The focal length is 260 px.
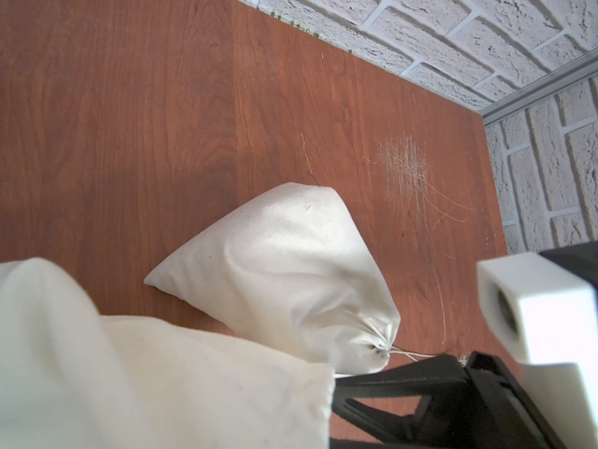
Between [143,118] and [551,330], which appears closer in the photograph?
[551,330]

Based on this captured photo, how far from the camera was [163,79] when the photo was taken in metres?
0.27

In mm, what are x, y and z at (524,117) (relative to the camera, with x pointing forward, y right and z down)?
(622, 475, -212)

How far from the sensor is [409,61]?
515mm

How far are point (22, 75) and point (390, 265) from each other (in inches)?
17.80

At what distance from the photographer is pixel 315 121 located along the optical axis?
0.37 m

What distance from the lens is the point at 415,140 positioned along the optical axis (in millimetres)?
492

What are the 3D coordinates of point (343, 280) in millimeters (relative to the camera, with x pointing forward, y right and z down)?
(234, 38, 47)

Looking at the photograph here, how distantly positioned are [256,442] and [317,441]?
25mm

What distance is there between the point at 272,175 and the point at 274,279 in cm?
15.8

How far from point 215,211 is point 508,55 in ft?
1.99

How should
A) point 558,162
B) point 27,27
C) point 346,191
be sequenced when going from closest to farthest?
point 27,27 < point 346,191 < point 558,162

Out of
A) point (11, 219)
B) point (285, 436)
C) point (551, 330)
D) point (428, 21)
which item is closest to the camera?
point (285, 436)

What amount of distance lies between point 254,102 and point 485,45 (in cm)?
44.8

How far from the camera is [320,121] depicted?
0.38 meters

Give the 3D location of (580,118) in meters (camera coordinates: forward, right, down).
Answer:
(0.556, 0.518, -0.183)

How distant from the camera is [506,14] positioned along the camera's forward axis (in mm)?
457

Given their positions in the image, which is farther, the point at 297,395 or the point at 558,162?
the point at 558,162

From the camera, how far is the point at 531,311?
0.10 meters

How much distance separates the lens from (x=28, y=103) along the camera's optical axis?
0.20 metres

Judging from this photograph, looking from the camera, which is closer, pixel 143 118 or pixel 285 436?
pixel 285 436

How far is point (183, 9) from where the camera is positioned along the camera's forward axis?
0.30 meters

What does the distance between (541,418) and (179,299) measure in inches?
9.60
